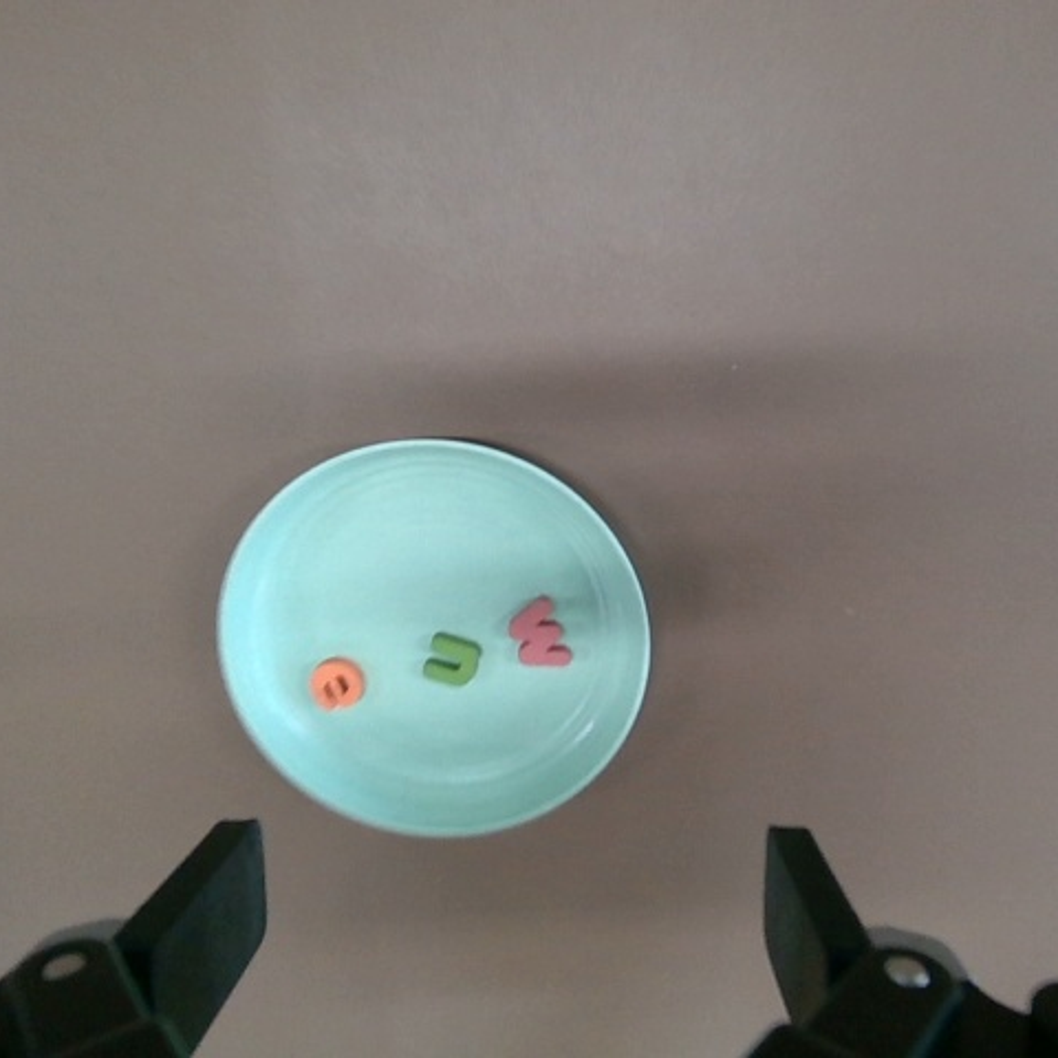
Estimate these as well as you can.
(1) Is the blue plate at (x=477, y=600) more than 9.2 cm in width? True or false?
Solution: True.
